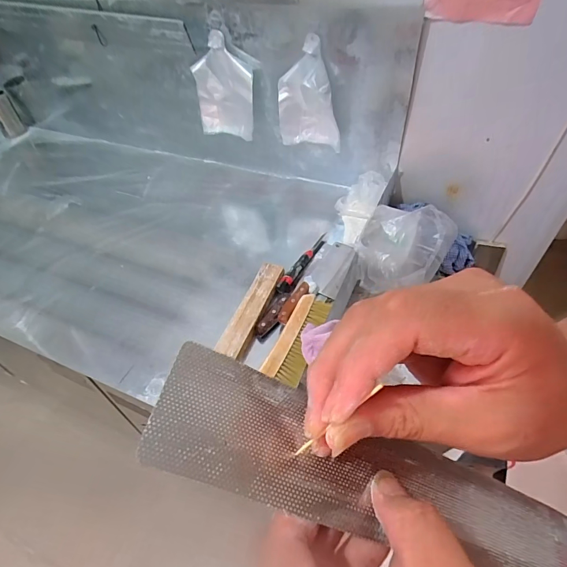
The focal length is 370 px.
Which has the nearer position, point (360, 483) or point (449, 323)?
point (449, 323)

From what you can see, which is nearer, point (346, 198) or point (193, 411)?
point (193, 411)

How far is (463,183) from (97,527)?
63.95 inches

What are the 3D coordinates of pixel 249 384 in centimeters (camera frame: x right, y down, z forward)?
(-1.7, 5.0, 18.5)

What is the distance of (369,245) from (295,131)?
1.543 feet

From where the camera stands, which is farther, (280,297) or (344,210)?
(344,210)

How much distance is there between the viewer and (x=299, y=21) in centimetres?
91.0

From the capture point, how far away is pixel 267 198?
116.4 centimetres

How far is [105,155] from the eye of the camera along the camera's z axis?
55.12 inches

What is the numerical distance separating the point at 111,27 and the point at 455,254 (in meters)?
1.131

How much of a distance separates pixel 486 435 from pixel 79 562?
5.145 ft

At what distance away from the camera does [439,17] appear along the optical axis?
31.74 inches

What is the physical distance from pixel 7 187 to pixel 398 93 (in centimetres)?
130.4

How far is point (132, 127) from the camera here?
1373mm

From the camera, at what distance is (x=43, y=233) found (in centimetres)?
107.9

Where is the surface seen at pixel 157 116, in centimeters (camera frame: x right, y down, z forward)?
(-43.8, -57.8, 129.1)

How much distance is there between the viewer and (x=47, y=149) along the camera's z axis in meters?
1.497

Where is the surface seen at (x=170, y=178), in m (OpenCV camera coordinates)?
(-0.382, -0.357, 1.260)

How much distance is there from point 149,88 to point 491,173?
1.068m

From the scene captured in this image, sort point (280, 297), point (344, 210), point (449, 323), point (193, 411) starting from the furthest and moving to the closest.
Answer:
point (344, 210) > point (280, 297) > point (193, 411) > point (449, 323)

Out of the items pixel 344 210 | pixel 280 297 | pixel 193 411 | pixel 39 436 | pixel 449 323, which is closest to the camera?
pixel 449 323

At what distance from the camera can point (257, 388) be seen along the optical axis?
0.186m

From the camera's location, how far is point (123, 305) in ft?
2.887
